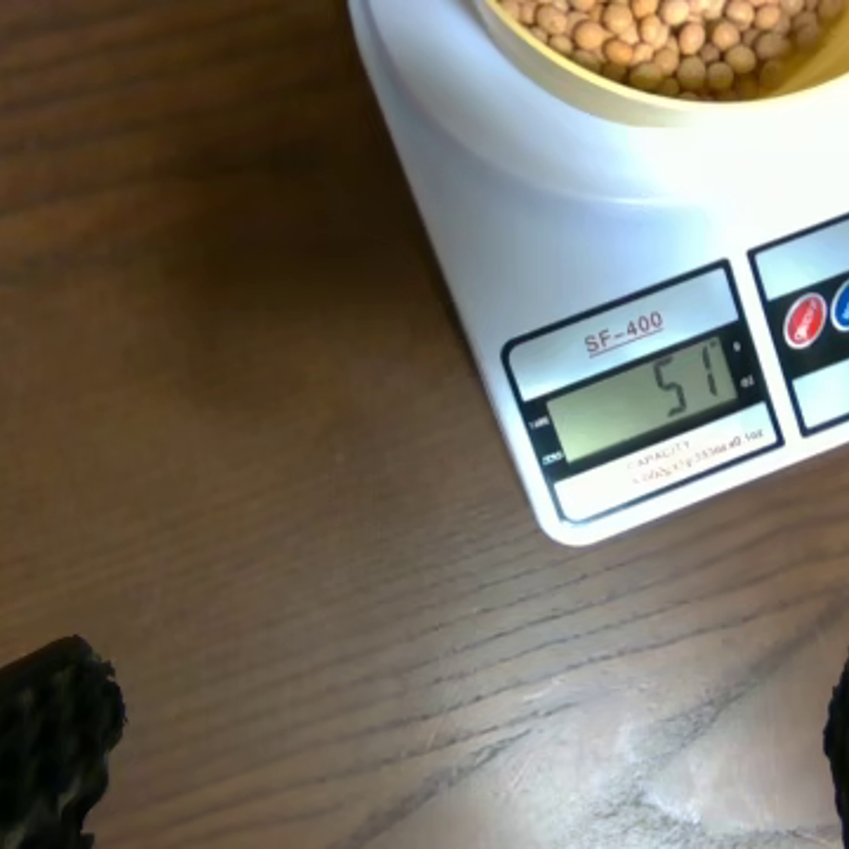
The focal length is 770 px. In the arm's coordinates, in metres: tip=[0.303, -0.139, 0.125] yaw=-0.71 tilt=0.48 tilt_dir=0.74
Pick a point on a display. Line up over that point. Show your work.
Display: pixel (678, 385)
Spot straight below the gripper: (452, 547)
Offset right in the picture ~ 0.061 m
Offset up in the picture ~ 0.047 m
Picture right, in the arm's axes = (cos(yaw), sin(yaw)) = (cos(-0.71), sin(-0.71)) = (0.758, -0.652)
Picture up, in the arm's axes = (-sin(yaw), cos(yaw)) = (0.652, 0.758)
Move = offset right * picture right + offset up * picture up = 0.061 * (0.758, -0.652) + 0.047 * (0.652, 0.758) = (0.077, -0.004) m
Goal = tip + move = (0.303, -0.139) + (0.077, -0.004) = (0.380, -0.143) m
Distance to move = sqrt(0.077**2 + (-0.004)**2) = 0.077 m
Lined up to begin with (within 0.02 m)? 0.077 >= 0.02, so no
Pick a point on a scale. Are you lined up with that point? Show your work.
Scale: pixel (736, 298)
Spot straight below the gripper: (452, 547)
Offset right in the picture ~ 0.077 m
Offset up in the picture ~ 0.071 m
Picture right, in the arm's axes = (cos(yaw), sin(yaw)) = (cos(-0.71), sin(-0.71)) = (0.758, -0.652)
Picture up, in the arm's axes = (-sin(yaw), cos(yaw)) = (0.652, 0.758)
Move = offset right * picture right + offset up * picture up = 0.077 * (0.758, -0.652) + 0.071 * (0.652, 0.758) = (0.105, 0.004) m
Goal = tip + move = (0.303, -0.139) + (0.105, 0.004) = (0.408, -0.135) m
Distance to move = sqrt(0.105**2 + 0.004**2) = 0.105 m
Lined up (within 0.02 m)? 0.105 >= 0.02, so no
